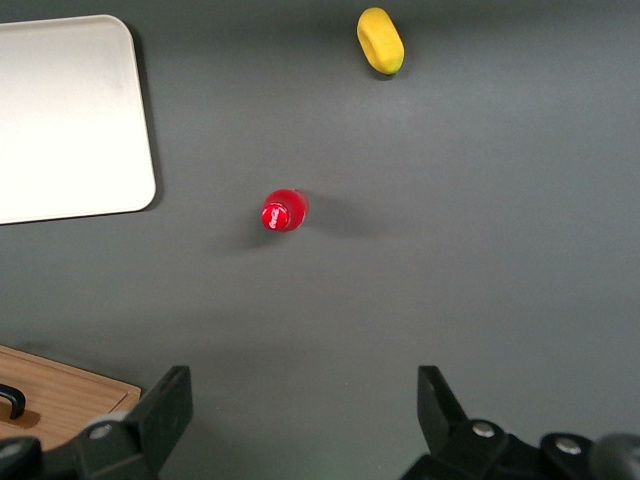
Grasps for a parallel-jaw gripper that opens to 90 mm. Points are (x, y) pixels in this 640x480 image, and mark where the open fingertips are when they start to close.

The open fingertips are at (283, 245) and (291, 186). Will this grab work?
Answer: Yes

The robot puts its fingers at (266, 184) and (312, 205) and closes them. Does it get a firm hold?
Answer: No

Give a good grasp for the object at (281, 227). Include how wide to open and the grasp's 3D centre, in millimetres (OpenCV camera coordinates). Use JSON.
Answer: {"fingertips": [[281, 242], [284, 187]], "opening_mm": 71, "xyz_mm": [-53, -32, 492]}

